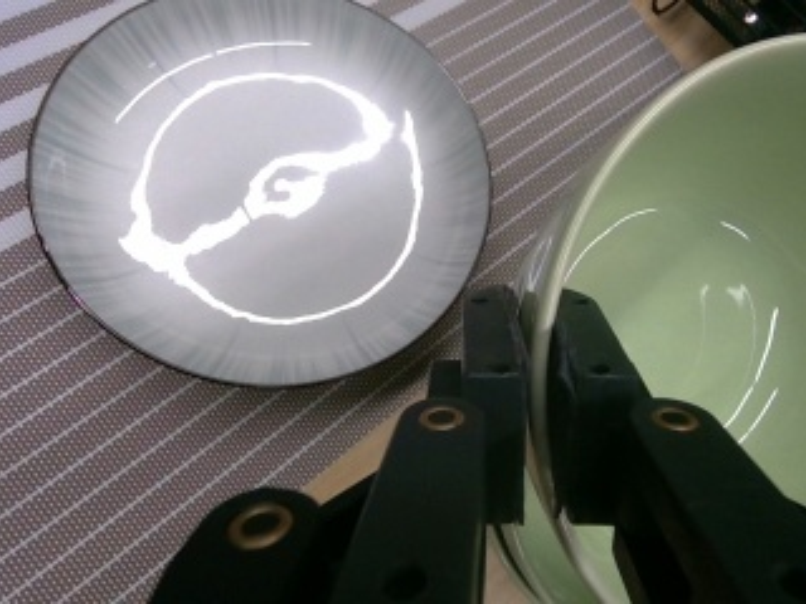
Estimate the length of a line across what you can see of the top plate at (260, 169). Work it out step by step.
True span ~ 17.5 cm
Edges: (31, 192), (487, 192)
Span in pixels = 487 - 31 = 456 px
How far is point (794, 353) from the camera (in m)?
0.18
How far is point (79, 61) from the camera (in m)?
0.21
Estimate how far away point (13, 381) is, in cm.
21.1
